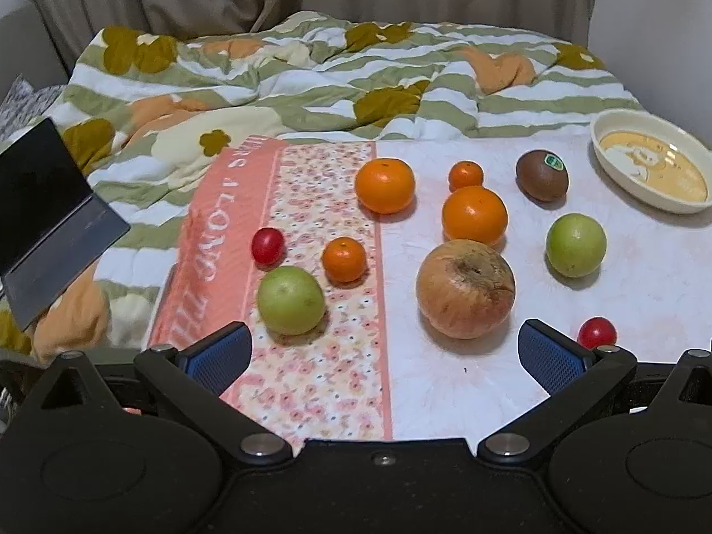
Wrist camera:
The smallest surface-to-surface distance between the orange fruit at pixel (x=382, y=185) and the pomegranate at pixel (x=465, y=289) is 9.1 cm.
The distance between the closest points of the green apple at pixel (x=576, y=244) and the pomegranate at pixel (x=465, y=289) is 6.1 cm.
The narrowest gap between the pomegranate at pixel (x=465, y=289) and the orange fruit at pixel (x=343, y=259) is 5.5 cm.
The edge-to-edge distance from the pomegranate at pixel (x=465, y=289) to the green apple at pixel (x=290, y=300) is 6.6 cm.
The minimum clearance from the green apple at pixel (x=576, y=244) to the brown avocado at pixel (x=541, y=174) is 6.2 cm.
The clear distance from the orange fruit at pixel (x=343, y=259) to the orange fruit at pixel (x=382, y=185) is 5.3 cm.
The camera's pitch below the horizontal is 51 deg.
